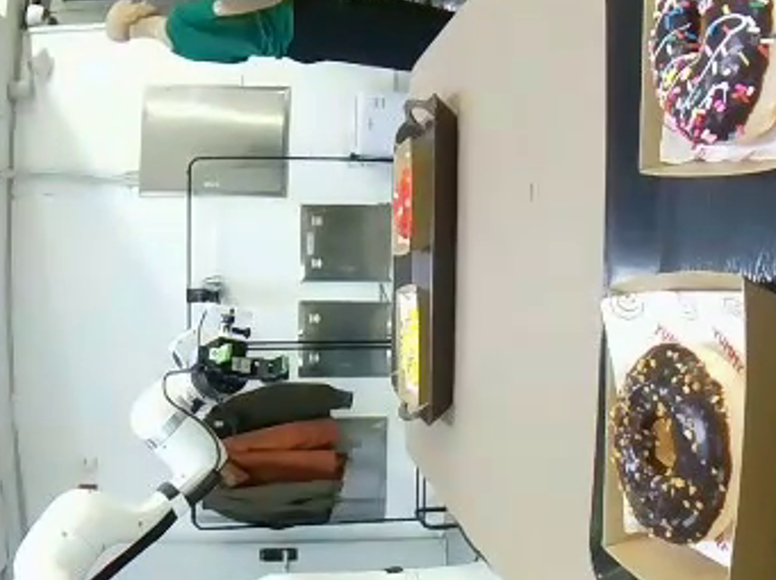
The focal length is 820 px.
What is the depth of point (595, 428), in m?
0.528
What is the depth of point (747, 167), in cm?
30.3
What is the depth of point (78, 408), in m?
4.301
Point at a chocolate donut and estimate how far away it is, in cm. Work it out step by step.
Location: (667, 417)
Endpoints: (661, 347), (678, 541)
Apparent size = √((678 - 661)² + (541 - 347)²) = 195 px
Real size ≈ 9.1 cm
Depth = focal length × real size / apparent size = 820 × 9.1 / 195 = 38.3 cm
